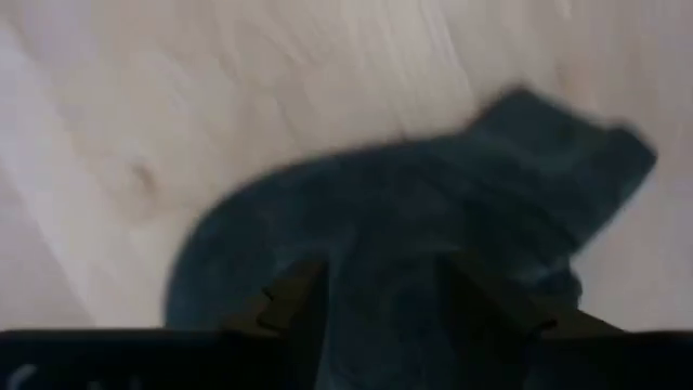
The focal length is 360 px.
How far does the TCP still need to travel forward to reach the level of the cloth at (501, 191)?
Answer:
2.0 centimeters
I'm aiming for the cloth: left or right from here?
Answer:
right
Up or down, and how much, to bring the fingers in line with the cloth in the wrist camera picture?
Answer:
up: 1.5 centimeters
